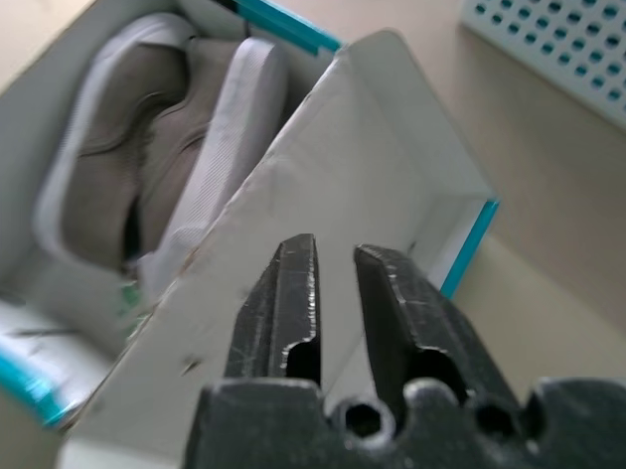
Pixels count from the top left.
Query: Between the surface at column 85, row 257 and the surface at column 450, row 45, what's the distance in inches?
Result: Going straight from the surface at column 85, row 257 to the surface at column 450, row 45 covers 11.9 inches.
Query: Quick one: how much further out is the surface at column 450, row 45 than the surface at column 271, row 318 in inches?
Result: The additional distance from the camera to the surface at column 450, row 45, beyond the surface at column 271, row 318, is 9.5 inches.
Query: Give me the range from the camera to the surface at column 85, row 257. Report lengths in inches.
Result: The surface at column 85, row 257 is at a depth of 8.6 inches.
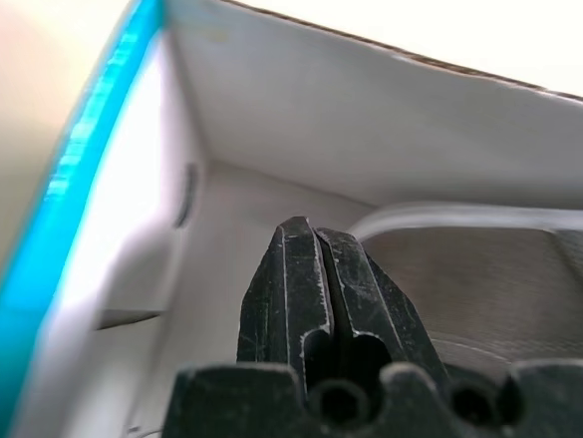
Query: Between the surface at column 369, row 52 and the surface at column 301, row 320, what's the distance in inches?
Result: Going straight from the surface at column 369, row 52 to the surface at column 301, row 320 covers 2.2 inches.
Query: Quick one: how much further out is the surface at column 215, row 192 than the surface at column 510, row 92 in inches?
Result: The additional distance from the camera to the surface at column 215, row 192, beyond the surface at column 510, row 92, is 2.5 inches.
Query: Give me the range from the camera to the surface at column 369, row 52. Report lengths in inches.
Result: The surface at column 369, row 52 is at a depth of 3.2 inches.
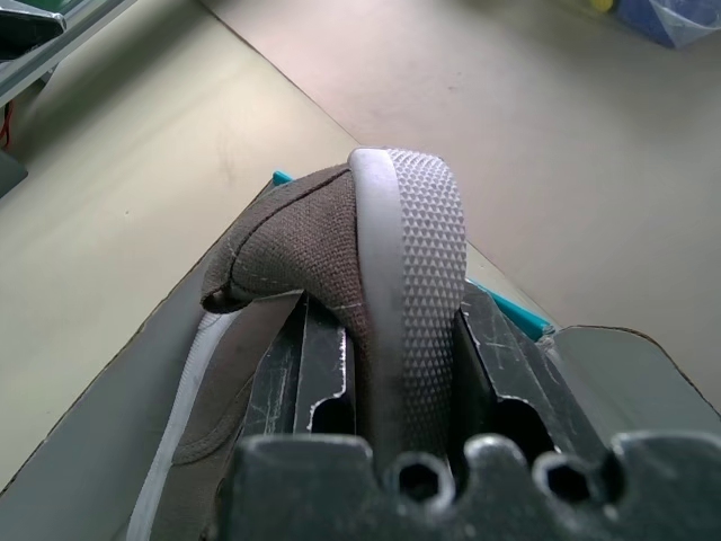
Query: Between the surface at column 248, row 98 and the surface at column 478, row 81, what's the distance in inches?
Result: Going straight from the surface at column 248, row 98 to the surface at column 478, row 81 covers 6.6 inches.
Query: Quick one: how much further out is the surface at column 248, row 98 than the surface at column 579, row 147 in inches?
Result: The additional distance from the camera to the surface at column 248, row 98, beyond the surface at column 579, row 147, is 2.7 inches.
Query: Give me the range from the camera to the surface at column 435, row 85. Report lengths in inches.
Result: The surface at column 435, row 85 is at a depth of 12.1 inches.
